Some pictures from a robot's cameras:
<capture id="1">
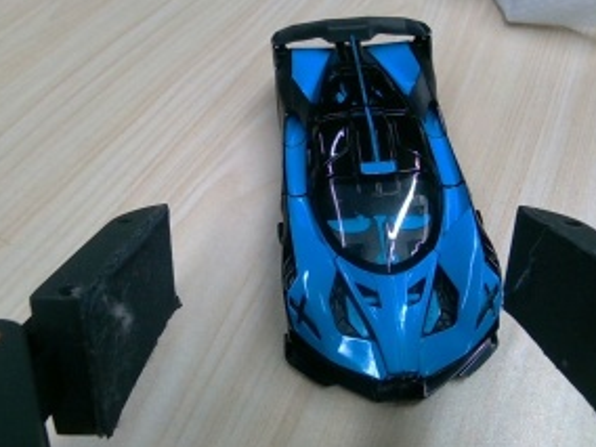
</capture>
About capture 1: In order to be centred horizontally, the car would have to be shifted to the left.
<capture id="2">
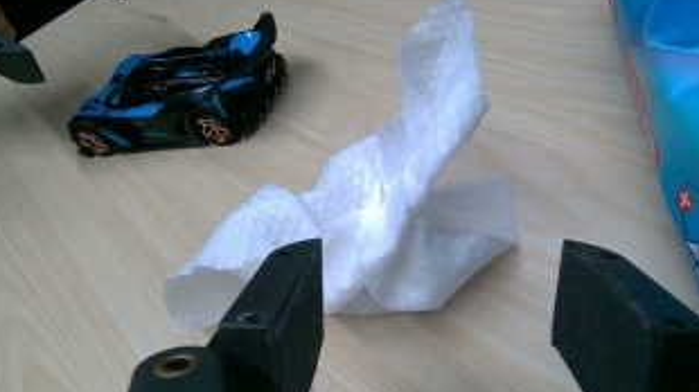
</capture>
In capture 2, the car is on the left.
